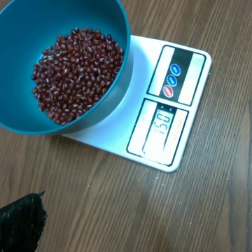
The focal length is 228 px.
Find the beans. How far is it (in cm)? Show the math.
Location: (77, 66)
Edge pixels: (39, 107), (110, 36)
Apparent size = √((110 − 39)² + (107 − 36)²) = 100 px
Physical size ≈ 11.9 cm
Depth = focal length × physical size / apparent size = 228 × 11.9 / 100 = 27.1 cm
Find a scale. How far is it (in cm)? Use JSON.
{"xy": [140, 57], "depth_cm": 28.5}
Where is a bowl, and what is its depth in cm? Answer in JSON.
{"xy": [7, 42], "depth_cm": 25.7}
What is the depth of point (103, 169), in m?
0.285
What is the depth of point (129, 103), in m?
0.275
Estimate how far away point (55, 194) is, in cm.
29.1
